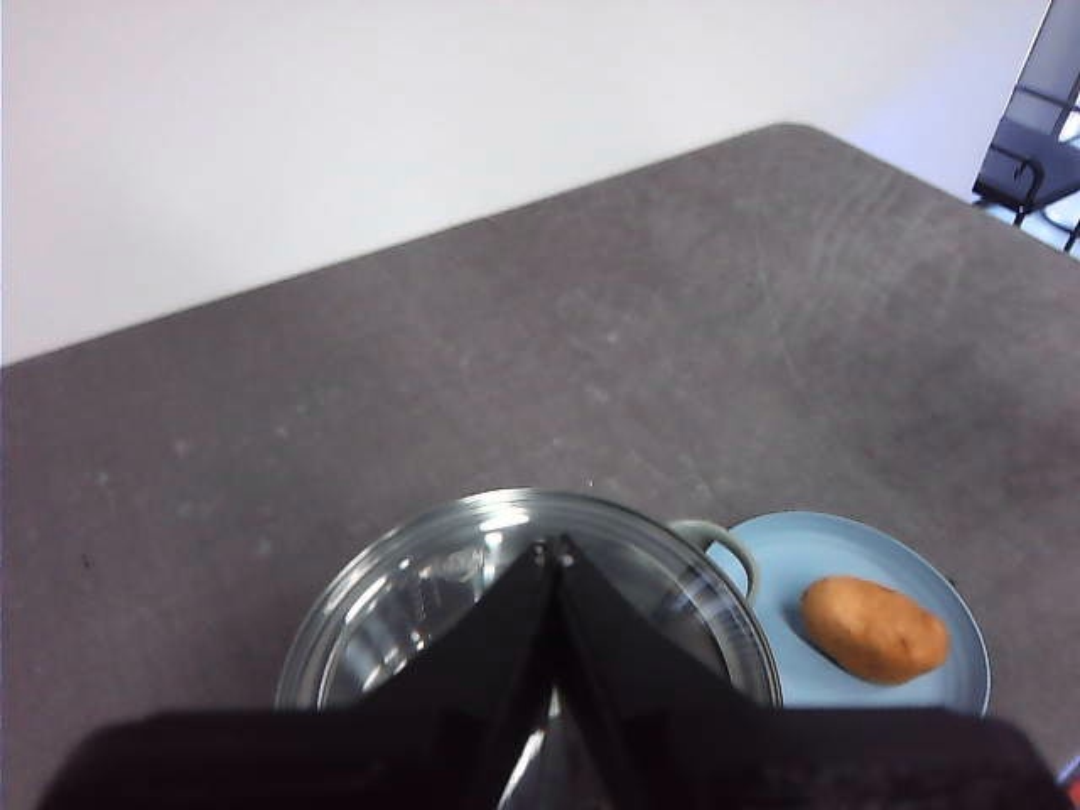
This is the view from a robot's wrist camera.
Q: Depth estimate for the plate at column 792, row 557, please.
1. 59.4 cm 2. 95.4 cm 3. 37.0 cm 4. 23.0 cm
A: 1
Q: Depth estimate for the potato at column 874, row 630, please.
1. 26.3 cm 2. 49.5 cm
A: 2
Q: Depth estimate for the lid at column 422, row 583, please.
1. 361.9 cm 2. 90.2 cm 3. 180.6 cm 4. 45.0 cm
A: 4
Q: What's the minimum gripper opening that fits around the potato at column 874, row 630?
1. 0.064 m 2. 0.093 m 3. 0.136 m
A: 1
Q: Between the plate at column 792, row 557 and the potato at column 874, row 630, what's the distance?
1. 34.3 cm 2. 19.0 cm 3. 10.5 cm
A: 3
